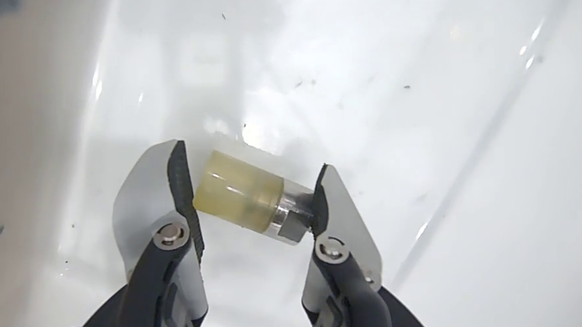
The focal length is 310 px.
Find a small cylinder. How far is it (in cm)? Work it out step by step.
Position in the image: (238, 202)
Opposite edges: (245, 228), (268, 171)
Size in the image = sqrt((268 - 245)**2 + (228 - 171)**2) = 61 px
Real size ~ 2.5 cm
Distance = focal length * real size / size in the image = 310 * 2.5 / 61 = 12.7 cm
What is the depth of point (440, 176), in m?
0.149
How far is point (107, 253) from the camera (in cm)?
15.1
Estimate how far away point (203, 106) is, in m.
0.133
